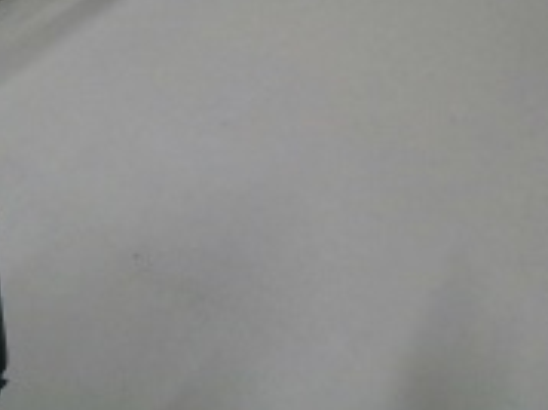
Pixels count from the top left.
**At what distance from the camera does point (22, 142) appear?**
About 17.8 cm.

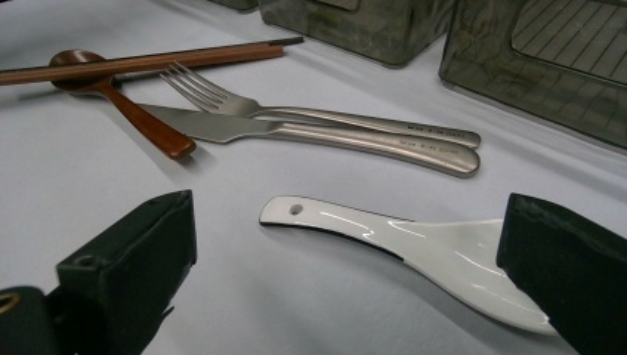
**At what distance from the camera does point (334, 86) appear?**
About 21.3 cm.

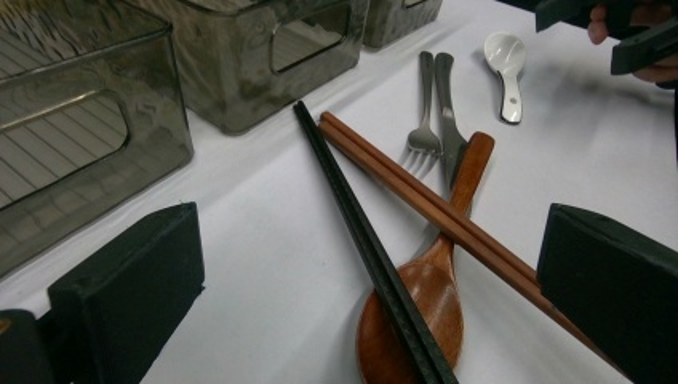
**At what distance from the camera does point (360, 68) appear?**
About 31.1 cm.

